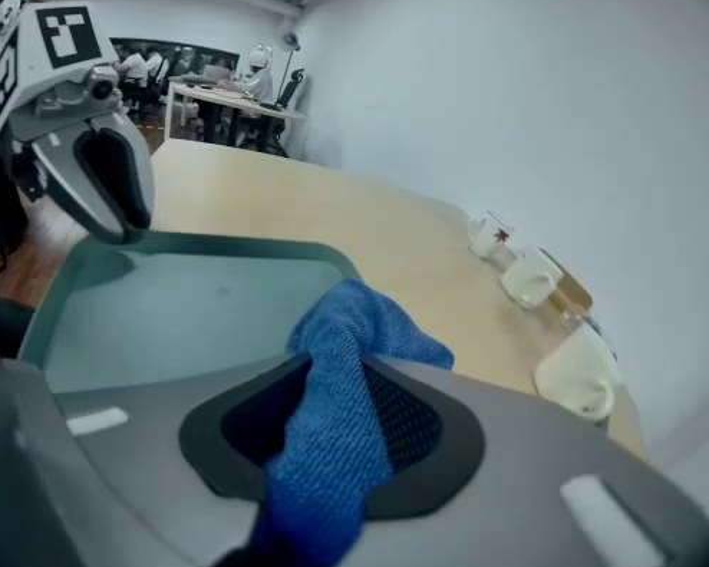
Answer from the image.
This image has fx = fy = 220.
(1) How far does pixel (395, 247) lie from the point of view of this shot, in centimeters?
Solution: roughly 31.3cm
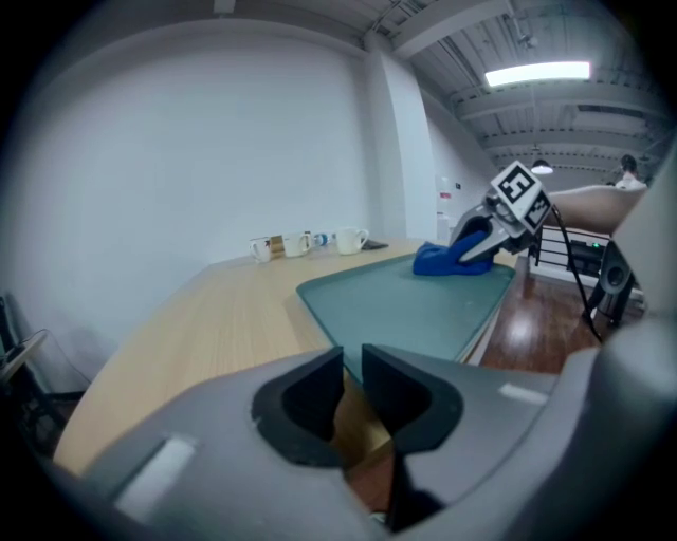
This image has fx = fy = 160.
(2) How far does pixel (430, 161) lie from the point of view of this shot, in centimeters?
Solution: roughly 107.1cm
